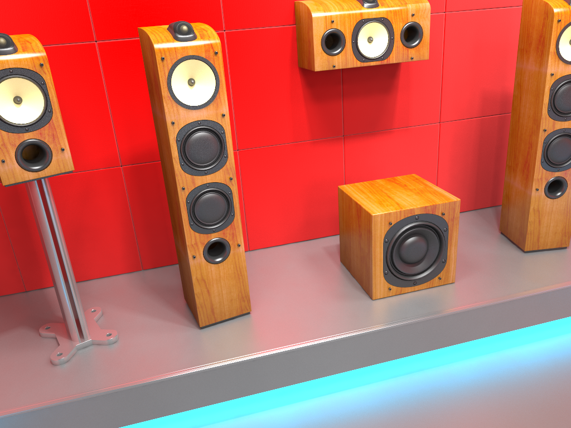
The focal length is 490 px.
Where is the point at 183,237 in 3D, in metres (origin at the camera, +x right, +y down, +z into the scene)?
(-0.35, 0.08, 1.69)

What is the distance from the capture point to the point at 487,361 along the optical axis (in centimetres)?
191

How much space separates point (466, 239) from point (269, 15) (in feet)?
4.43

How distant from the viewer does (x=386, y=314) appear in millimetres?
1820

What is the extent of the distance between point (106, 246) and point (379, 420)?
1345mm

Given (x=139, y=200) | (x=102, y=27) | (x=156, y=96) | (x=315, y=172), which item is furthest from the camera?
(x=315, y=172)

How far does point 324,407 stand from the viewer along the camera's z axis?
1755 mm

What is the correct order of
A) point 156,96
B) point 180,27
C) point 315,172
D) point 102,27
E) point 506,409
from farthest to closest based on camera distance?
point 315,172 → point 102,27 → point 506,409 → point 156,96 → point 180,27

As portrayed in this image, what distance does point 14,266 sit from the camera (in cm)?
212

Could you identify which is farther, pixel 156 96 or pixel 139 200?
pixel 139 200

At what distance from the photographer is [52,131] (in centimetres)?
148

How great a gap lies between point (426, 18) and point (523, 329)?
134 cm

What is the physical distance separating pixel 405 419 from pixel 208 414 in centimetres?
69

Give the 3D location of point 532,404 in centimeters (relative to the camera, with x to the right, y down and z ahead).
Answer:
(85, 65, 170)

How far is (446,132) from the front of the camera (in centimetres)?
244

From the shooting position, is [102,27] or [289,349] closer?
[289,349]

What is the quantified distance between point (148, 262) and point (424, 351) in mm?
1259

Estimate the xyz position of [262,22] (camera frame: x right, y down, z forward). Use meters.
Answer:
(-0.09, -0.79, 2.03)

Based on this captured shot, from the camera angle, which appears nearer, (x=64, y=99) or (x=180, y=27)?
(x=180, y=27)

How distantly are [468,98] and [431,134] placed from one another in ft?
0.80

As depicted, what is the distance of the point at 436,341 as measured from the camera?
1.83 metres

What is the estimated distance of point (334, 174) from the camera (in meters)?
2.36

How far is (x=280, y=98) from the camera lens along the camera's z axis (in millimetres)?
2163
